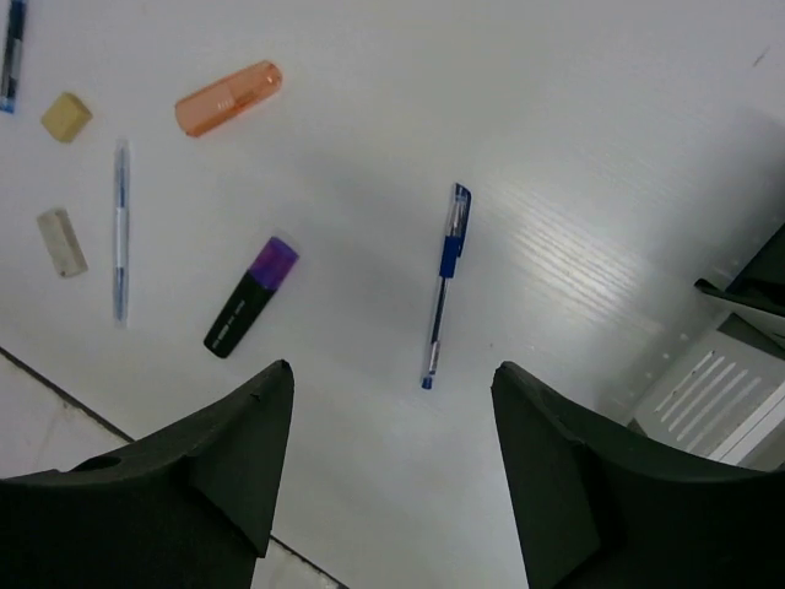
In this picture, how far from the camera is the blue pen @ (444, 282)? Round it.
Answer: 35 centimeters
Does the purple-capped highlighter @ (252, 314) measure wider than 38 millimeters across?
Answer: no
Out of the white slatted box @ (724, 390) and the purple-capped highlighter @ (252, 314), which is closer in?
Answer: the white slatted box
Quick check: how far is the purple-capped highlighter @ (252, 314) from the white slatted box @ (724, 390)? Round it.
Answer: 31 centimeters
